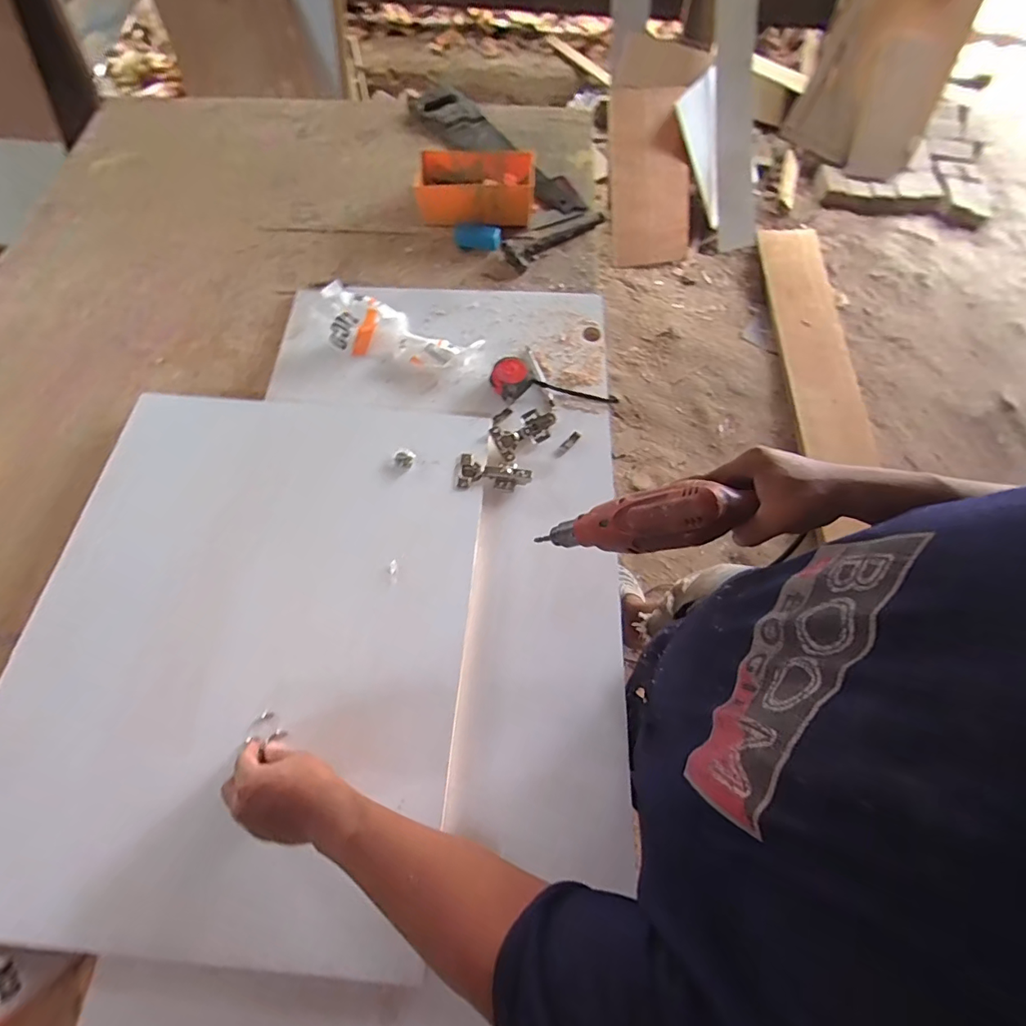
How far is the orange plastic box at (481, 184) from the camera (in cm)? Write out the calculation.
Edges: (413, 187), (534, 189)
Actual size ≈ 25.4 cm
Apparent size = √((534 - 413)² + (189 - 187)²) = 121 px
Focal length ≈ 480 px
Depth = focal length × actual size / apparent size = 480 × 25.4 / 121 = 100.8 cm
